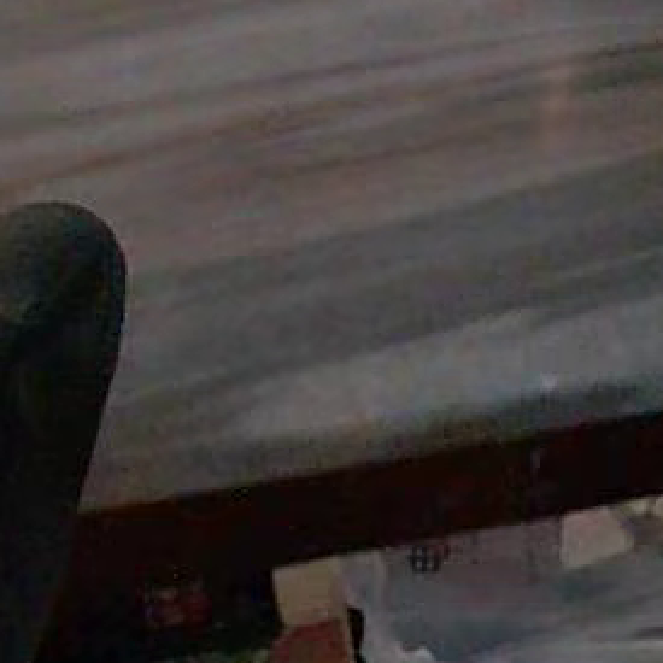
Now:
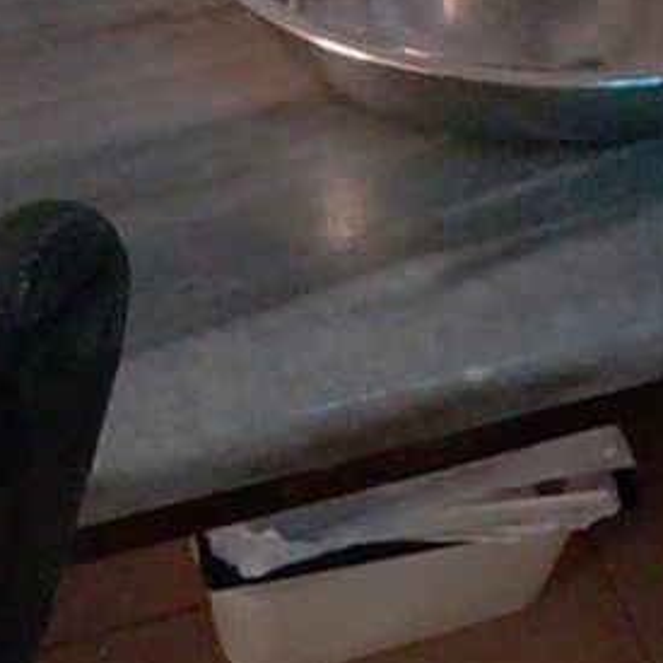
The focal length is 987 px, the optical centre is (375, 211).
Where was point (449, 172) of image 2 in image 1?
[539, 261]
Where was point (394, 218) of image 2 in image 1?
[496, 290]
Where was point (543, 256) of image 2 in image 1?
[603, 315]
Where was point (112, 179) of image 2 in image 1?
[300, 266]
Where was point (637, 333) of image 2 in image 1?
out of view
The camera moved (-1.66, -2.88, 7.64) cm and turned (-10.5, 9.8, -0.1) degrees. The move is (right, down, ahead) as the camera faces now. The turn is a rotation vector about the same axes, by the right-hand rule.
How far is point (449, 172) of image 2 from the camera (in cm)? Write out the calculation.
In image 1: (539, 261)
Lens distortion: small
Corrected for the turn = (539, 261) rotated by (10.5, -9.8, 0.1) degrees = (369, 80)
Disparity in y = 80 − 172 = -92 px
Pixels from centre = 80 − 211 = -131 px
Depth = (focal length × move down − pixels from centre × move ahead) / disparity = (987 × (-2.88) − (-131) × 7.64) / (-92) = (-2842.56 − (-1000.84)) / (-92) = -1841.72 / (-92) = 20.0 cm
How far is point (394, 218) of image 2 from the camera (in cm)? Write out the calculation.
In image 1: (496, 290)
Lens distortion: small
Corrected for the turn = (496, 290) rotated by (10.5, -9.8, 0.1) degrees = (326, 108)
Disparity in y = 108 − 218 = -110 px
Pixels from centre = 108 − 211 = -103 px
Depth = (focal length × move down − pixels from centre × move ahead) / disparity = (987 × (-2.88) − (-103) × 7.64) / (-110) = (-2842.56 − (-786.92)) / (-110) = -2055.64 / (-110) = 18.7 cm
